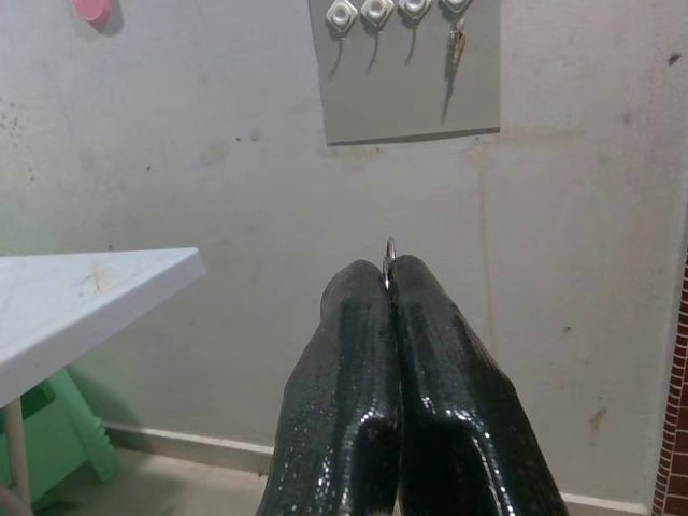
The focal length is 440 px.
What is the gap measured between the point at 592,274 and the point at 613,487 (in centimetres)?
45.0

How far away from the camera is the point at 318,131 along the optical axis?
786mm

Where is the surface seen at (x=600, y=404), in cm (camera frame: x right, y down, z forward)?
(47.2, 28.0, 79.7)

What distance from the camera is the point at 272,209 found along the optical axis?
86.8 centimetres

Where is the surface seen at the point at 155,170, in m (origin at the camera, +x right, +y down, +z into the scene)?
(-0.396, -0.172, 0.921)

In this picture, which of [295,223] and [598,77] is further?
[295,223]

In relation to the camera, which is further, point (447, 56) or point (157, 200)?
point (157, 200)

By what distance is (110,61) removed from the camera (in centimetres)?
87.2

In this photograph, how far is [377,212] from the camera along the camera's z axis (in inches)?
31.67

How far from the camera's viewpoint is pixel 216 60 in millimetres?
807

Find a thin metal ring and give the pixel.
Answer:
(389, 254)

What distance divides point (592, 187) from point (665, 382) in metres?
0.368

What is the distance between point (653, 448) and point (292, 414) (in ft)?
3.251

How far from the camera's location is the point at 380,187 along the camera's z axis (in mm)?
787

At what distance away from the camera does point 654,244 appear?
68.1 centimetres

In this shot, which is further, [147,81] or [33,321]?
[147,81]

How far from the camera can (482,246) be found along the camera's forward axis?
0.765 metres

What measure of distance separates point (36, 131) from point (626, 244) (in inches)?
47.65
